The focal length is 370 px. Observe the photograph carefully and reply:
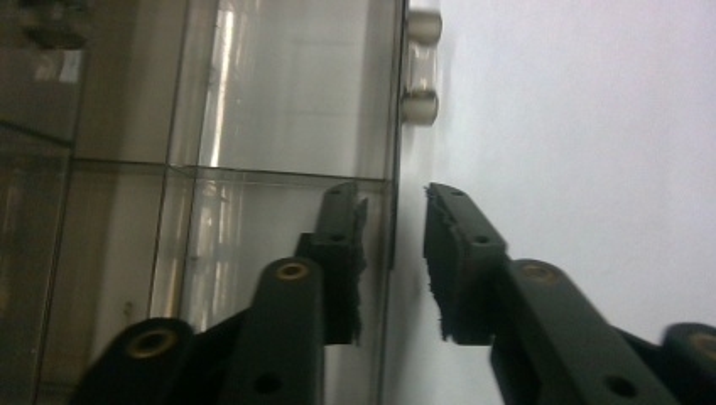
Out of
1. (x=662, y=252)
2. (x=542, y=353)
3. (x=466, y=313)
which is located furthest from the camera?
(x=662, y=252)

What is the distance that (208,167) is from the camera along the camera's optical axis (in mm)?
126

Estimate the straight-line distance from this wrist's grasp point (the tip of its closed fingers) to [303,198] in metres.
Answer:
0.031

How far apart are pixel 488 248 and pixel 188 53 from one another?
4.81 inches

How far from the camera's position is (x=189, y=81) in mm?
130

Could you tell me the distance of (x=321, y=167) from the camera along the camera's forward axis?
12.5 centimetres

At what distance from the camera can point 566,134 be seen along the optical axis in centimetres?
12.3

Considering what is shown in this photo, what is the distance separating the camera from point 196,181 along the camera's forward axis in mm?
125

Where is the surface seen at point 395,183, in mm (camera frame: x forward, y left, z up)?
(123, -13, 7)

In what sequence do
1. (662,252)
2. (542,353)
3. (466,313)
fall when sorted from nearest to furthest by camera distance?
(542,353)
(466,313)
(662,252)

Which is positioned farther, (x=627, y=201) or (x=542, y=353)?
(x=627, y=201)

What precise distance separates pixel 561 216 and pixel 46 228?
17.2 centimetres

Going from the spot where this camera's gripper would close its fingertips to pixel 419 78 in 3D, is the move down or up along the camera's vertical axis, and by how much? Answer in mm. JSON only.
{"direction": "up", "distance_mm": 51}

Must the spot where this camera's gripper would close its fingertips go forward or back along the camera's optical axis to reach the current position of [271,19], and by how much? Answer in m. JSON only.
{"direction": "forward", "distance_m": 0.018}

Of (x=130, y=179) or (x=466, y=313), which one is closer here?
(x=466, y=313)

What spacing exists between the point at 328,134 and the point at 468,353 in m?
0.085

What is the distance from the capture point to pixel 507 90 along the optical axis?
12.6 cm

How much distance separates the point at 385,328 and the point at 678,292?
0.094 meters

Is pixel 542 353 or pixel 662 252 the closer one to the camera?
pixel 542 353

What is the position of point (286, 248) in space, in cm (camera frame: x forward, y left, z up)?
(12.2, 2.4, -1.5)

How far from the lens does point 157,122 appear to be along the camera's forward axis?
0.416 ft

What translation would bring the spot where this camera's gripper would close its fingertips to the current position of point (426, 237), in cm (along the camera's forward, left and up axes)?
(-1.9, -0.8, -0.1)

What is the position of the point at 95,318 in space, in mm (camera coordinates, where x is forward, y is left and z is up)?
(120, 87, -38)

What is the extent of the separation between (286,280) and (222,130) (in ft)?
0.262

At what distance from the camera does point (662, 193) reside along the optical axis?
120mm

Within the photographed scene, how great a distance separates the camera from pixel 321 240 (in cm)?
7.5

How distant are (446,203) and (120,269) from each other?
0.108 meters
